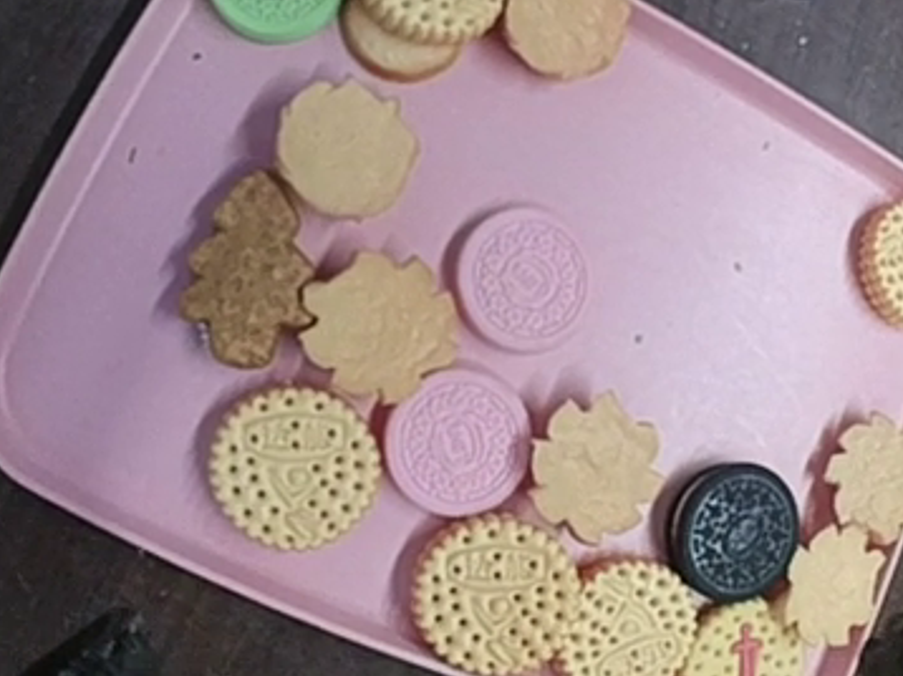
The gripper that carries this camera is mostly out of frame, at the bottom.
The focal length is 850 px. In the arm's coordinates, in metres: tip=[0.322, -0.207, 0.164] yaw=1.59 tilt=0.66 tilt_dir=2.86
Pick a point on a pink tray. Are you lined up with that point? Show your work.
Pink tray: pixel (715, 195)
Where the gripper would land if lowered straight down: (397, 515)
Offset right in the picture: about 0.105 m
Offset up in the picture: about 0.103 m
Picture right, in the arm's axes = (cos(yaw), sin(yaw)) = (cos(1.59), sin(1.59)) = (-0.019, 1.000)
Picture up, in the arm's axes = (-sin(yaw), cos(yaw)) = (-1.000, -0.019)
Move = offset right * picture right + offset up * picture up = 0.105 * (-0.019, 1.000) + 0.103 * (-1.000, -0.019) = (-0.105, 0.103) m
Goal = tip + move = (0.322, -0.207) + (-0.105, 0.103) = (0.217, -0.104) m
Distance to move = sqrt((-0.105)^2 + 0.103^2) = 0.147 m
Lined up (within 0.02 m)? 0.147 >= 0.02, so no
